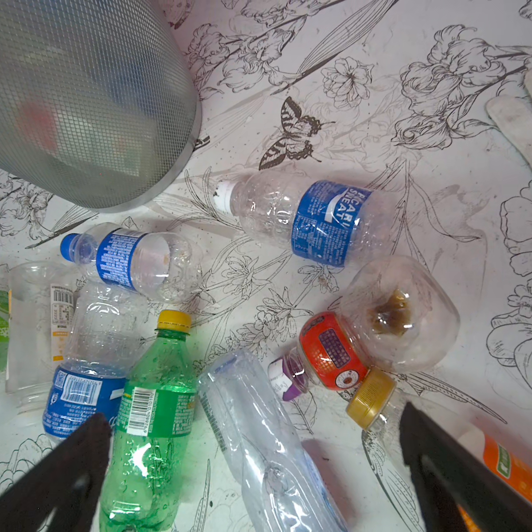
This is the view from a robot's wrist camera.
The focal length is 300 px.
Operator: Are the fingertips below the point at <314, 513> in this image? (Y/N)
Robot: N
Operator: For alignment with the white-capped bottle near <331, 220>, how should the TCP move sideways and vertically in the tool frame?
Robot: Right by 58 millimeters, up by 10 millimeters
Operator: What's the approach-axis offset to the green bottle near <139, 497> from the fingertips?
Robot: 61 millimeters
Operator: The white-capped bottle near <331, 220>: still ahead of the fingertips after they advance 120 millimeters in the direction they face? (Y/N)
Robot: Y
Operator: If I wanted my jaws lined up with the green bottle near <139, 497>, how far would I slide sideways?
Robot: Left by 85 millimeters
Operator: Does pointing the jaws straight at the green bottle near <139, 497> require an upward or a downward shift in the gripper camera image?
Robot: Down
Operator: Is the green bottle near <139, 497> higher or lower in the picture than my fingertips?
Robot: Lower
